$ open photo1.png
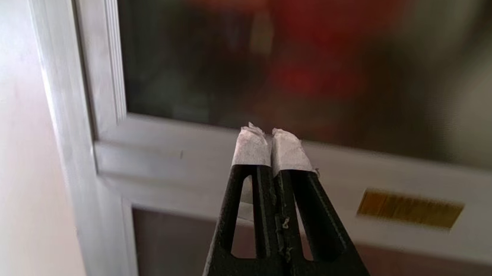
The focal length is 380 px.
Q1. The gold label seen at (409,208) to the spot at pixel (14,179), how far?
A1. 741mm

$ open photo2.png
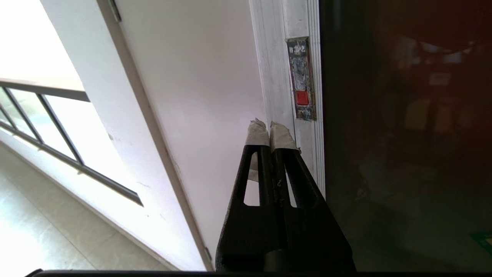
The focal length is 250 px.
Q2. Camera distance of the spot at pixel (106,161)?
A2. 1698mm

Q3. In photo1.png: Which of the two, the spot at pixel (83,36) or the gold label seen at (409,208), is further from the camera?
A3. the gold label seen at (409,208)

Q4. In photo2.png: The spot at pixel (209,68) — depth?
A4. 662mm

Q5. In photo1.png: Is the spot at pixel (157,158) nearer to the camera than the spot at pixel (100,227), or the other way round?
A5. the spot at pixel (157,158)

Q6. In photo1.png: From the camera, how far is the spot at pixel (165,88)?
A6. 334mm

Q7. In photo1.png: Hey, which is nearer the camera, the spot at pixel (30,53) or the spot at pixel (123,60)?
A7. the spot at pixel (123,60)

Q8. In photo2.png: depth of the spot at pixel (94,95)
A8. 1126mm

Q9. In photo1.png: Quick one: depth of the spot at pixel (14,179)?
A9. 761mm

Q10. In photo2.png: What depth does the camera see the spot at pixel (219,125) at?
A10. 745mm

